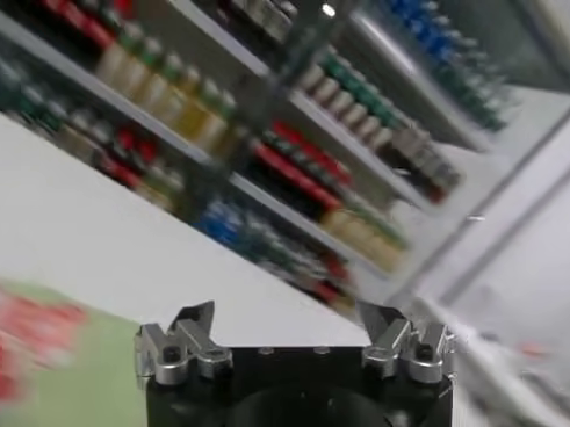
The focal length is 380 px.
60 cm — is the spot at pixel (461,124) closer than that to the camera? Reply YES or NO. NO.
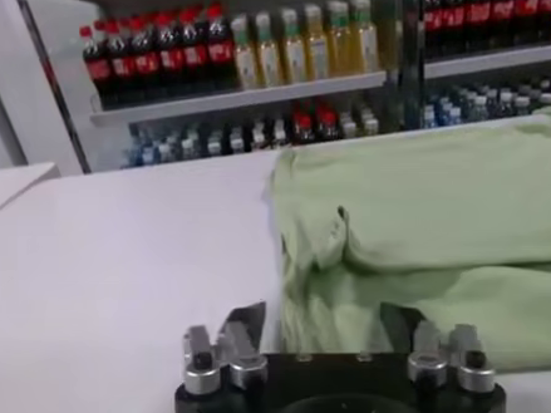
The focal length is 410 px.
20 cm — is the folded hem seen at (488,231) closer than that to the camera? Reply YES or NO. NO.
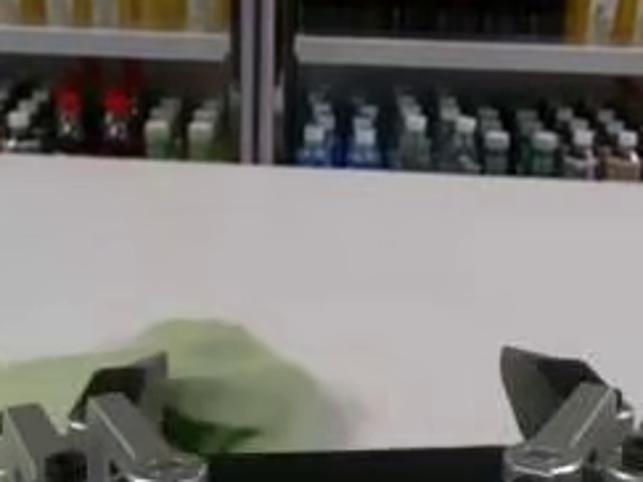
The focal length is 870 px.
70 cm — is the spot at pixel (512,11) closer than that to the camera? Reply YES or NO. NO.
